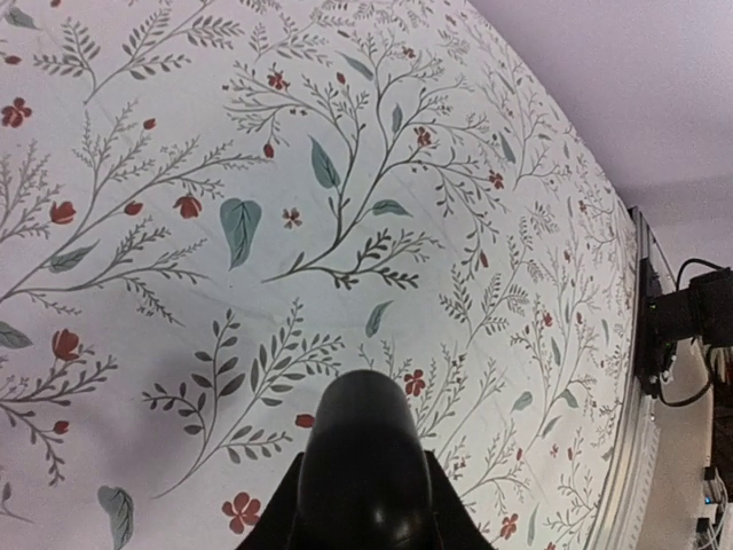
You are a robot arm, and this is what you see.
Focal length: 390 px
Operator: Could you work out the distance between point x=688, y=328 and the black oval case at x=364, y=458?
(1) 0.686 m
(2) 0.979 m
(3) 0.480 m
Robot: (3) 0.480 m
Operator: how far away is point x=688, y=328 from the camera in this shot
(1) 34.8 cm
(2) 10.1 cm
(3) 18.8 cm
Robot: (1) 34.8 cm
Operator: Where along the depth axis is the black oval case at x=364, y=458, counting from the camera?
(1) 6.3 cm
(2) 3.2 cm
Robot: (1) 6.3 cm
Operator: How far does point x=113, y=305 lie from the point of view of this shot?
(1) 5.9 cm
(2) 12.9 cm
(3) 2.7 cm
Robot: (2) 12.9 cm
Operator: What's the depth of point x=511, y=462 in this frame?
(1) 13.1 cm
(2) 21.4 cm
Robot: (2) 21.4 cm
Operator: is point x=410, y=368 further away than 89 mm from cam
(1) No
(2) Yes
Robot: (2) Yes
